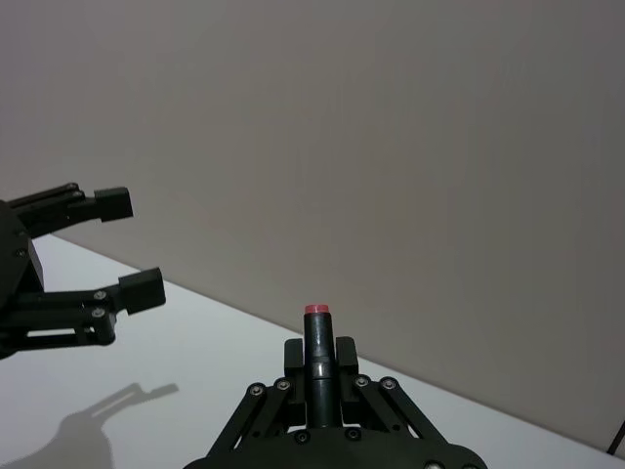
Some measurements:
Work out how far the pen at [316, 326] is from the camera's viewpoint. (in centimetres) A rough figure will do. around 17cm
In this picture, how far from the camera is the point at [384, 405], in centimetres? A rough figure will do. around 13cm
Guess how far the point at [369, 212] is from the lens. (in centimetres) A rough figure will do. around 34cm
